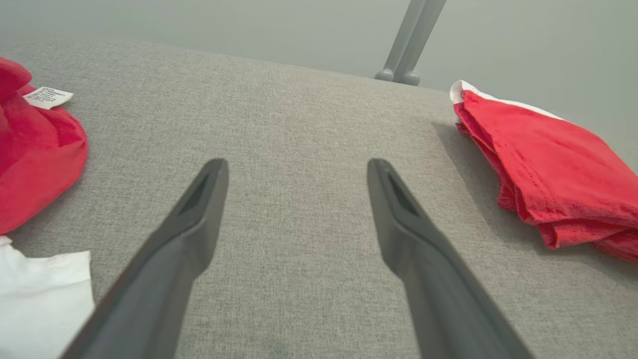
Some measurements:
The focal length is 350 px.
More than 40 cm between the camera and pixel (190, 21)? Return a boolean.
true
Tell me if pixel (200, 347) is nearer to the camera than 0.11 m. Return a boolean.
false
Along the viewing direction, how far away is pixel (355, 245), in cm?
That's 22.7 cm.
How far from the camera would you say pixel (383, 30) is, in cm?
The depth is 68.6 cm.
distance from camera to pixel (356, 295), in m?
Maybe 0.205 m.
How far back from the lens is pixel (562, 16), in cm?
It's about 71.1 cm away.
